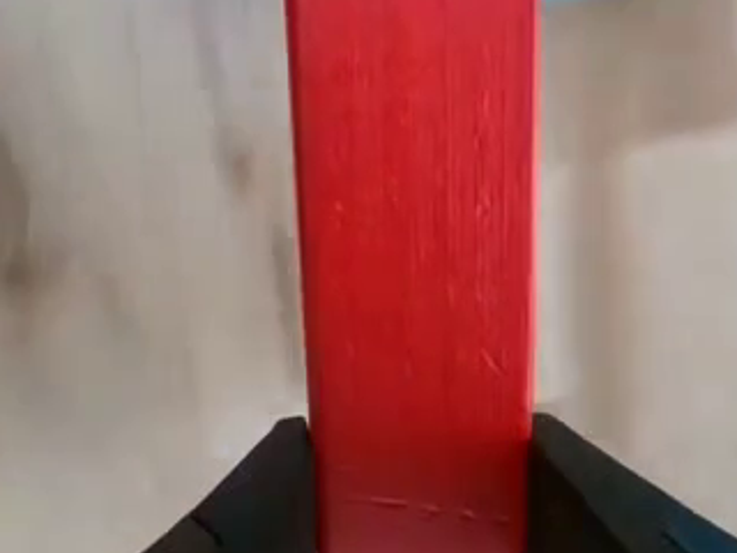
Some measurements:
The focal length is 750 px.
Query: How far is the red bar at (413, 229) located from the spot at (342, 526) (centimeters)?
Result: Best guess: 3.7 centimeters.
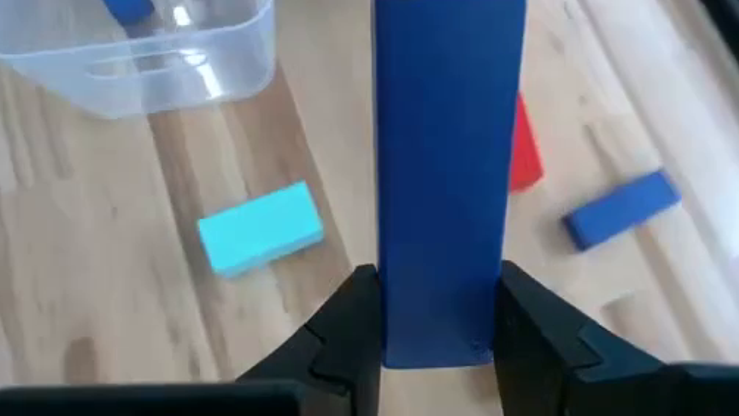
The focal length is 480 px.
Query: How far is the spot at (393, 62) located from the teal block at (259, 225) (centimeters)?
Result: Best guess: 18.6 centimeters.
